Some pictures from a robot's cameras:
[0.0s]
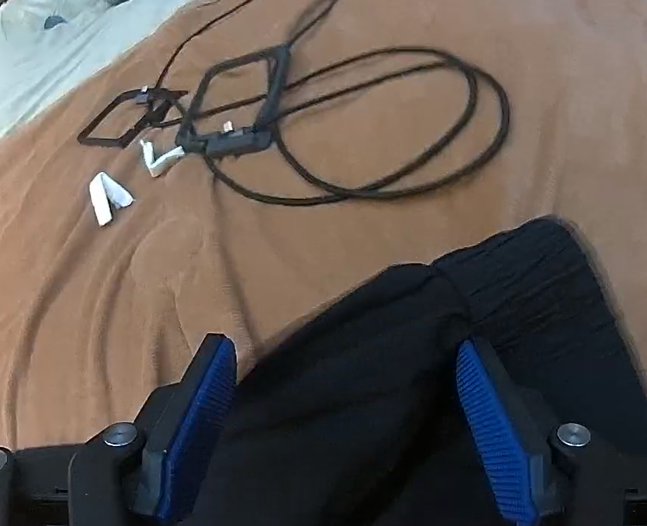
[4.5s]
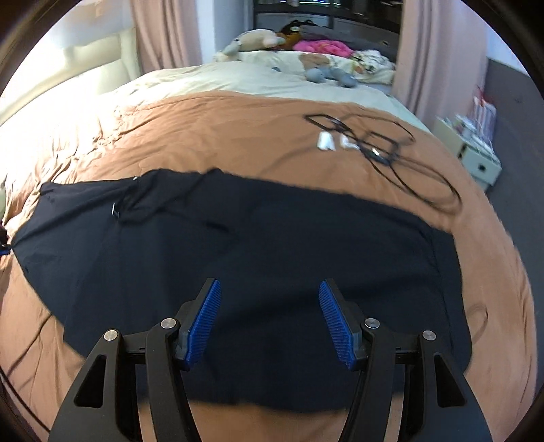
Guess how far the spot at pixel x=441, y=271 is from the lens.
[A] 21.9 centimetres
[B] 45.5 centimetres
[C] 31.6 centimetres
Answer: [A] 21.9 centimetres
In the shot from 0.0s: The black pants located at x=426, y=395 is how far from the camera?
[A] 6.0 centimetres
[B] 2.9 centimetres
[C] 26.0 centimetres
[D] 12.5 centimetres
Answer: [D] 12.5 centimetres
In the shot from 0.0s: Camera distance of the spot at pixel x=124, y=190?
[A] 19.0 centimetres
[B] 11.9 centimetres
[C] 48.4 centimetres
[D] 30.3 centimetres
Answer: [D] 30.3 centimetres
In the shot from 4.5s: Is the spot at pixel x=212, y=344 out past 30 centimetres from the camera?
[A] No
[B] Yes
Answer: [A] No
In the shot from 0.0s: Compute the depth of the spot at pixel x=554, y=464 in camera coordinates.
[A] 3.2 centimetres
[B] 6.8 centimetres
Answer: [B] 6.8 centimetres
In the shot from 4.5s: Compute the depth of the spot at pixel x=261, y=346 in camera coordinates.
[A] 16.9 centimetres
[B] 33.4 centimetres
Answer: [A] 16.9 centimetres
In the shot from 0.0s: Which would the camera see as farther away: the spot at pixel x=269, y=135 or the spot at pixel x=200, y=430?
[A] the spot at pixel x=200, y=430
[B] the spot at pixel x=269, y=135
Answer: [B] the spot at pixel x=269, y=135
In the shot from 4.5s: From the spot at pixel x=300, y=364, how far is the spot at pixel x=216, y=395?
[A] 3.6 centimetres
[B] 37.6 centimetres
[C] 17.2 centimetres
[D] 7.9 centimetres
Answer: [D] 7.9 centimetres
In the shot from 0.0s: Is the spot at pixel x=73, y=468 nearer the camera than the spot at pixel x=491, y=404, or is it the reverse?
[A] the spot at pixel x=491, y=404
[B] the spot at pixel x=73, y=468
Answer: [B] the spot at pixel x=73, y=468
